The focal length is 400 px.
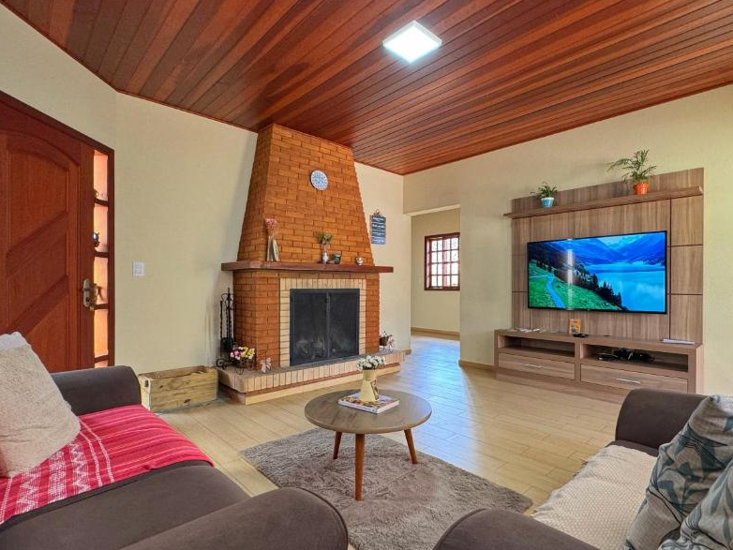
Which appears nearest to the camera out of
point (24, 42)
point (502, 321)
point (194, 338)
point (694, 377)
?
point (24, 42)

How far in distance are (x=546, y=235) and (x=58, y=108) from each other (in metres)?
4.18

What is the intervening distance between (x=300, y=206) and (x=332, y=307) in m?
1.11

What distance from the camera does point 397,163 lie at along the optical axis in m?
5.29

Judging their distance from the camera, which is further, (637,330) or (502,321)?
(502,321)

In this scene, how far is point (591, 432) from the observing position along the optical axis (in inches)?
104

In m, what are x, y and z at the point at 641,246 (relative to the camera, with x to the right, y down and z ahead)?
(2.47, -0.25, 3.43)

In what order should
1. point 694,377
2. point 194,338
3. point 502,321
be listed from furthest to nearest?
point 502,321
point 194,338
point 694,377

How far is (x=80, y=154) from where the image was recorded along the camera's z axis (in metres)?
2.91

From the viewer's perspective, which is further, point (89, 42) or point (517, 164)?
point (517, 164)

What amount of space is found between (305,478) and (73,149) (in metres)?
2.67

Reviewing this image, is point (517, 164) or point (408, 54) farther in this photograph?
point (517, 164)

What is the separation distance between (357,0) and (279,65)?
2.90 feet

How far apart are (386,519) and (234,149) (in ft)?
11.8

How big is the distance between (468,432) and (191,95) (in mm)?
3431

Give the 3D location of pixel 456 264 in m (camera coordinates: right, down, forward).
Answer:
(1.75, -0.18, 7.58)

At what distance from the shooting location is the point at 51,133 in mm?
2667

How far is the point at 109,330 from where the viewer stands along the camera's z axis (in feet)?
10.5

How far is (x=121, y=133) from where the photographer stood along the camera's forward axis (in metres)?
3.39

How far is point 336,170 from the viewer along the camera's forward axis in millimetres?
4542

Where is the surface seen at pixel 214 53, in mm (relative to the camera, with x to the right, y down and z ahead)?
(-1009, -1477, 2781)

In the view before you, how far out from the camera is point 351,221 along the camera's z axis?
15.2 feet

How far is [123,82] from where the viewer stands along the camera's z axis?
10.6 feet
